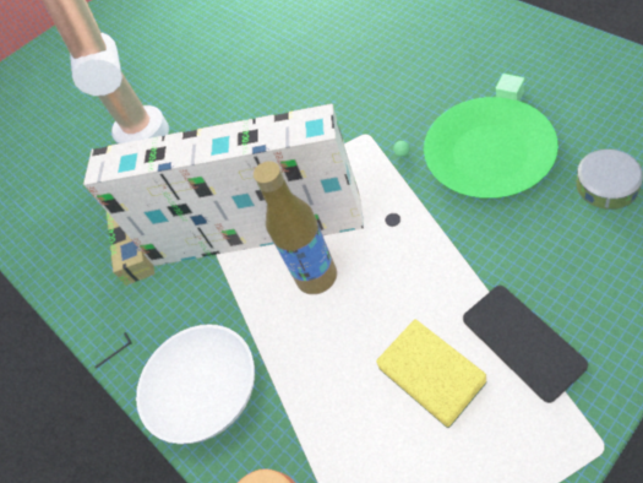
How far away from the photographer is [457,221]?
0.885 metres

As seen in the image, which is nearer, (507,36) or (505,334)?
(505,334)

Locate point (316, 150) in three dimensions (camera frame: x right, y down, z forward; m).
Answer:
(-0.006, -0.111, 0.770)

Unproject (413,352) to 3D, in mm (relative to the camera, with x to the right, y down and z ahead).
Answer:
(111, 133, 770)

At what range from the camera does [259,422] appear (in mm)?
799

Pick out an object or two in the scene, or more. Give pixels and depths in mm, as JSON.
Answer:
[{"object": "cube", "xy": [510, 87], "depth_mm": 952}, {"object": "can", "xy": [609, 179], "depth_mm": 822}, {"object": "phone", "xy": [526, 343], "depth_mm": 758}]

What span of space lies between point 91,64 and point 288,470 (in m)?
0.629

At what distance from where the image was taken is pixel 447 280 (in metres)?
0.838

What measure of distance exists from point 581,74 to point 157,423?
80.2cm

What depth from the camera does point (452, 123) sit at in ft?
3.169

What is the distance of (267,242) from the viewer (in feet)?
3.047

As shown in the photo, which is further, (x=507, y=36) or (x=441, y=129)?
(x=507, y=36)

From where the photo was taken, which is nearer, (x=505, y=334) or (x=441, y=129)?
(x=505, y=334)

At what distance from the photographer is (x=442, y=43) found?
108.9cm

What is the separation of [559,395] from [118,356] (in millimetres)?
571

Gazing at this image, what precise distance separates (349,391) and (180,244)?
32.2cm

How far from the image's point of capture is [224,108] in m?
1.122

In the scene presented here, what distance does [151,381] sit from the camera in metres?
0.827
